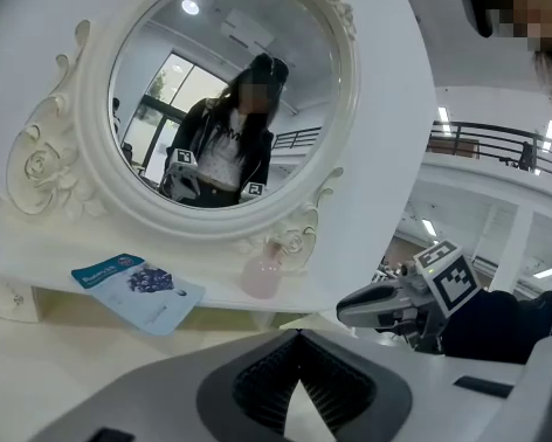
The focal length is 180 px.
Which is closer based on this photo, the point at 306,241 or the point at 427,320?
the point at 427,320

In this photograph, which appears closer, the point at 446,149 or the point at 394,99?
the point at 394,99

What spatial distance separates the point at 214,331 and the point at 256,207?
25.3 centimetres

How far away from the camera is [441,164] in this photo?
75.68 inches

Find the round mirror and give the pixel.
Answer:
(223, 94)

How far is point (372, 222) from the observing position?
64.1 centimetres

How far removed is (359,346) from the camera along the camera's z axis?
0.061 m

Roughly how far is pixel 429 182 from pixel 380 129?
2601 mm

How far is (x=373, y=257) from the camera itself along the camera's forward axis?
745mm

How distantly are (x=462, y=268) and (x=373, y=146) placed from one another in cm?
49.5

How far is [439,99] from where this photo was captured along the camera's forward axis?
2947 mm

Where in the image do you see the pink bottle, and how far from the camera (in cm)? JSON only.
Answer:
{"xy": [263, 273], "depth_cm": 30.8}

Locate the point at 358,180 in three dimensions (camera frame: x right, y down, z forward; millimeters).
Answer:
(255, -133, 514)

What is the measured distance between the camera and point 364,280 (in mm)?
763

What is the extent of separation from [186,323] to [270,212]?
0.269 m

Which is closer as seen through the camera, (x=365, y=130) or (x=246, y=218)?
(x=246, y=218)

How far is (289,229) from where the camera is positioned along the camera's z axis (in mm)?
412

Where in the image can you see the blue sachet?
(140, 288)

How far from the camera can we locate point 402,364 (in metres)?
0.041

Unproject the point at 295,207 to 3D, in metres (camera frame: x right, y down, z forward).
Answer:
(0.043, -0.031, 0.396)
